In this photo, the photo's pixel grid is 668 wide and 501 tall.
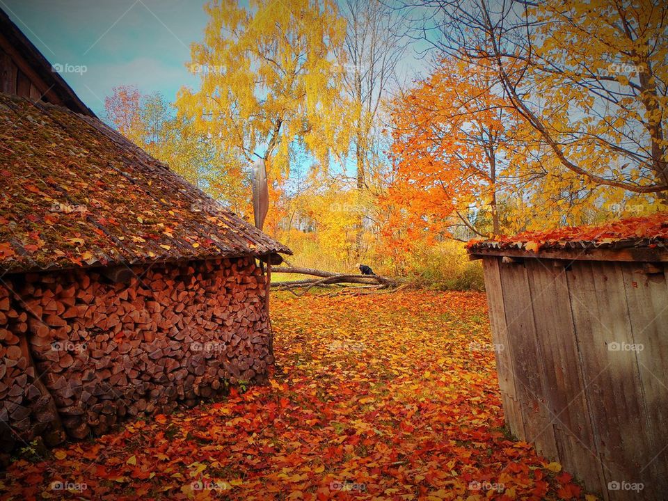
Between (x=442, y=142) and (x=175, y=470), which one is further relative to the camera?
(x=442, y=142)

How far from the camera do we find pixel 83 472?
11.1ft

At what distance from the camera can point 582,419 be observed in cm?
336

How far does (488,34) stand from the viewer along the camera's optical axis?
5.51 m

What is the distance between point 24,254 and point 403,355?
604 centimetres

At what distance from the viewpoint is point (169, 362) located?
15.6 ft

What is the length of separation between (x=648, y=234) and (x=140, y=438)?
476 cm

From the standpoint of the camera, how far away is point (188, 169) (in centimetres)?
1920

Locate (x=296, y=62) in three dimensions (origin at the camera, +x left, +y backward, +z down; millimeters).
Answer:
(1895, -19562, -9407)

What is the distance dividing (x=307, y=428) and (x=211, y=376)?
4.84 ft

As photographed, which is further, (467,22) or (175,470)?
(467,22)

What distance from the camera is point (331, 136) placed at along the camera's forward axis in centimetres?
1891

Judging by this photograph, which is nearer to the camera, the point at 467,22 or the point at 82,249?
the point at 82,249

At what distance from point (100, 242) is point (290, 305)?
26.7 feet

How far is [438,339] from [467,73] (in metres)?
5.95

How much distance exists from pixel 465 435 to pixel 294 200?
2047cm

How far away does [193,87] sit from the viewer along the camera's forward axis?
18453 mm

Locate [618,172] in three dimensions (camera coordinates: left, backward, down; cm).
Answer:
(-439, -605, -120)

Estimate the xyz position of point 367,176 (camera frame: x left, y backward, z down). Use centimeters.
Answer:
(-171, -1980, -375)

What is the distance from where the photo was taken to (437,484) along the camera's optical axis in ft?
11.4

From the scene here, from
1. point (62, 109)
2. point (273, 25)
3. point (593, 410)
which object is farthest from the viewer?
point (273, 25)

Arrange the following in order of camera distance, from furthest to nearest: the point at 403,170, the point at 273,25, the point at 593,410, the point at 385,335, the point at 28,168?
the point at 273,25 > the point at 403,170 > the point at 385,335 > the point at 28,168 > the point at 593,410

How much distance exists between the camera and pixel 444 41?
226 inches
